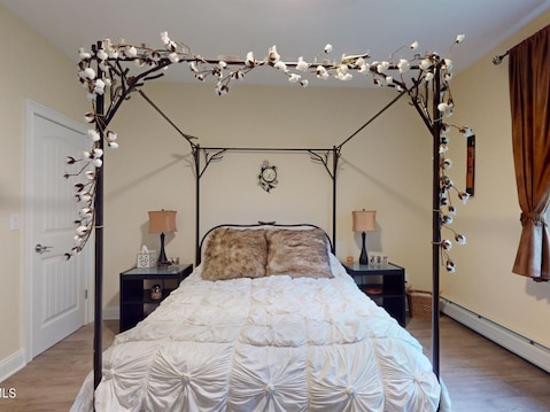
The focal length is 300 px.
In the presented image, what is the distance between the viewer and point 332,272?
9.36 ft

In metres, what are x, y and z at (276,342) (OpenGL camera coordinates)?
(0.01, -0.67, -1.46)

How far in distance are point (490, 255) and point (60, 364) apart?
3864mm

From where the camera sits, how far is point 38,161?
2.59 m

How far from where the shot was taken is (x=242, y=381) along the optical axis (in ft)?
4.34

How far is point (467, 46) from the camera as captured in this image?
2702mm

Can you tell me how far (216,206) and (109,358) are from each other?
2.19 metres

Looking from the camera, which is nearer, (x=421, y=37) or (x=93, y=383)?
(x=93, y=383)

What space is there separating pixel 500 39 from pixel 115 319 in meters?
4.72

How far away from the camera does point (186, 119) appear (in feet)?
11.6

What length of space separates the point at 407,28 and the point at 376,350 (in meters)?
2.44

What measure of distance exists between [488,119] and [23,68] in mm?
4074

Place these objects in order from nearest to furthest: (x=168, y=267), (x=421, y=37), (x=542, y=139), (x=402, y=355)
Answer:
(x=402, y=355), (x=542, y=139), (x=421, y=37), (x=168, y=267)

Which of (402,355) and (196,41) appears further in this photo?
(196,41)

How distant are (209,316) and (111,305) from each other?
2237 mm

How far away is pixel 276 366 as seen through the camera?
4.45 ft

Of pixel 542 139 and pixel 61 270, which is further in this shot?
pixel 61 270

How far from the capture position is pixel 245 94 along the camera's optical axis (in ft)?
11.6

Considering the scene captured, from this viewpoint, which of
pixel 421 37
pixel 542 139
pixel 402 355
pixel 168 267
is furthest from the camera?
pixel 168 267

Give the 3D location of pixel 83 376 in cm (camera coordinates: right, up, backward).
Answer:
(-141, -126, -226)

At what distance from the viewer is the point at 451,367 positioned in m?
2.28

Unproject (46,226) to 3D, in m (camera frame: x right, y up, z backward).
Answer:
(-1.99, -0.18, -2.69)

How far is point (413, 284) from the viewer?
11.8ft
